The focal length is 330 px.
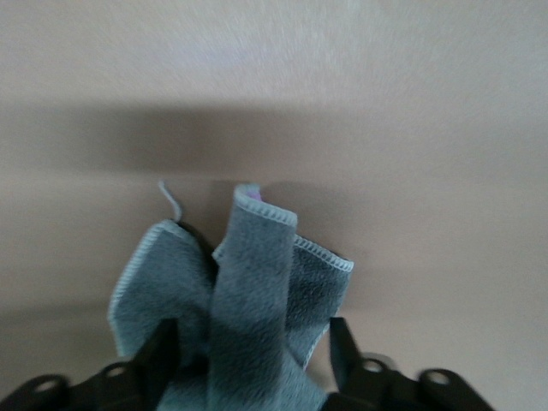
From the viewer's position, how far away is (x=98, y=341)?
0.195 meters

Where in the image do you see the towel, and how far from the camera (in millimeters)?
(248,290), 139 millimeters

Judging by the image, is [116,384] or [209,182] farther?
[209,182]

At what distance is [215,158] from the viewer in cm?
16.4

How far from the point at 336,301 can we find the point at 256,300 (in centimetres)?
6.4

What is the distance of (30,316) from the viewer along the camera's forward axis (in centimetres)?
18.4

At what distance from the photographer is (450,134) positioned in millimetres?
172

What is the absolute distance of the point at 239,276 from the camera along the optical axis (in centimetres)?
14.0

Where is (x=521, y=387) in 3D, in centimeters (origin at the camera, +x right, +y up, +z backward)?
(18.4, -13.5, -24.6)

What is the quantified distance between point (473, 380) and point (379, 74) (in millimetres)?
226

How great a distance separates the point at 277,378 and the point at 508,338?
0.179 meters

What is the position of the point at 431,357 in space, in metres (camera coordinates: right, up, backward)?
(0.107, -0.104, -0.226)

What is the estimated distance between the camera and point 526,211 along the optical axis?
19.3 cm

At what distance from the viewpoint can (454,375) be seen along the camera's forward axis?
101mm

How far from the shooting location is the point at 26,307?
18.2 cm

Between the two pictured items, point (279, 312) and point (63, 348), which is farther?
point (63, 348)

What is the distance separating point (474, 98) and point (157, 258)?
0.179 meters

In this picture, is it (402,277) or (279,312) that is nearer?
(279,312)
